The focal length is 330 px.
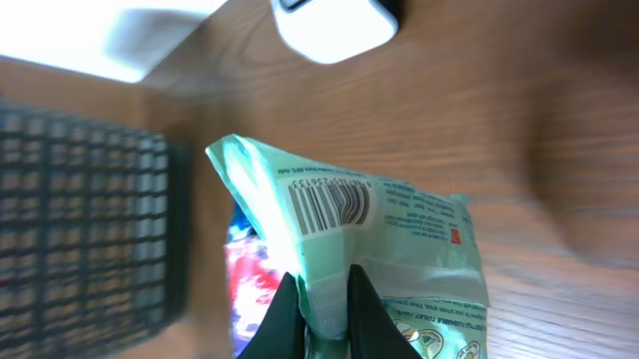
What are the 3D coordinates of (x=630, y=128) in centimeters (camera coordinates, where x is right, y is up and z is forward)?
(15.5, 2.5, 15.8)

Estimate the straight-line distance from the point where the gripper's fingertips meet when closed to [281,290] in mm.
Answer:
24

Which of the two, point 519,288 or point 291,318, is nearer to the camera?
point 291,318

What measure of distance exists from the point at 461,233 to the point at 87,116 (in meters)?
0.98

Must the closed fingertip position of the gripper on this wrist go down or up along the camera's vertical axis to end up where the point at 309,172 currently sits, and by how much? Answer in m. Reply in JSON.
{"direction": "up", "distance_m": 0.036}

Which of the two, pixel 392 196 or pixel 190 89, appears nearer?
pixel 392 196

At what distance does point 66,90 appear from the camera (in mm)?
799

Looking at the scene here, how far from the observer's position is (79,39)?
0.66 m

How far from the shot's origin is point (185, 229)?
0.56 meters

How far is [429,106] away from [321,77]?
4.99 inches

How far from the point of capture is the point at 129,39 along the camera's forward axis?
2.126 feet

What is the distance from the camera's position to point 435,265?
0.352 ft

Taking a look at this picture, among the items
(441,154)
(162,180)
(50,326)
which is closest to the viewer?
(441,154)

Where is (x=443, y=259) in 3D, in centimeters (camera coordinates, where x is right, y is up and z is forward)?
(4.3, -2.8, 11.0)

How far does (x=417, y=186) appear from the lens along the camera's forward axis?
24.2 cm

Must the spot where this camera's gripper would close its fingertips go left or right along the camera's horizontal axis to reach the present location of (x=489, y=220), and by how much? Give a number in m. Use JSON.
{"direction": "right", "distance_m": 0.110}

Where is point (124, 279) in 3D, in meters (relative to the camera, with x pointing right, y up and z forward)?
(-0.291, -0.154, 0.486)

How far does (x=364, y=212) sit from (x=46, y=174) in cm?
48.8

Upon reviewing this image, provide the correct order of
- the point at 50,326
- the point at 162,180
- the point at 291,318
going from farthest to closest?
the point at 162,180 > the point at 50,326 > the point at 291,318

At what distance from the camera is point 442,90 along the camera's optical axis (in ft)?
0.76

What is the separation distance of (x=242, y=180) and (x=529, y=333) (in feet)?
0.65

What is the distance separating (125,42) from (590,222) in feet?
2.60

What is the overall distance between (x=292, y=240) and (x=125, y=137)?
1.679 ft

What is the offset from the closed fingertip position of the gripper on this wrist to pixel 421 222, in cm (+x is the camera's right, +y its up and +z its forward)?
(3.6, 2.0, 1.6)

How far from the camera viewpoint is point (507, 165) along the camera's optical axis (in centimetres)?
19.8

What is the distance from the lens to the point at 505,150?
0.20 metres

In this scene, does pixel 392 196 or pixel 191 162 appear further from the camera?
pixel 191 162
